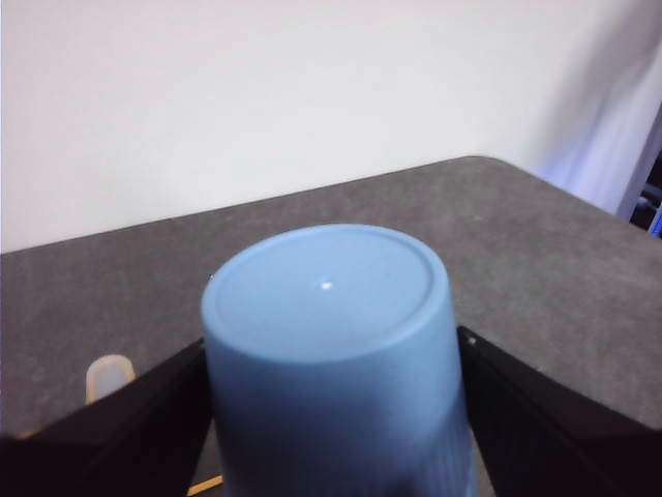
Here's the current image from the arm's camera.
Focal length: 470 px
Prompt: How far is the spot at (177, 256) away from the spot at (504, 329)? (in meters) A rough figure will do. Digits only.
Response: 0.38

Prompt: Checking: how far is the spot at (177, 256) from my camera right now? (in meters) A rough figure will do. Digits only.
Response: 0.56

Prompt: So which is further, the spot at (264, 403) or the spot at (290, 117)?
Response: spot at (290, 117)

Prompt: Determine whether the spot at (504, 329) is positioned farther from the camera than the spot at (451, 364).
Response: Yes.

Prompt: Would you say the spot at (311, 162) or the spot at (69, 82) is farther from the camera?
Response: spot at (311, 162)

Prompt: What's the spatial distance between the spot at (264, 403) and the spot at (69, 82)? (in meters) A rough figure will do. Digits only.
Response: 0.51

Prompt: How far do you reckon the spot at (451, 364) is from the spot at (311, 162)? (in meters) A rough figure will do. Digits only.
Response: 0.59

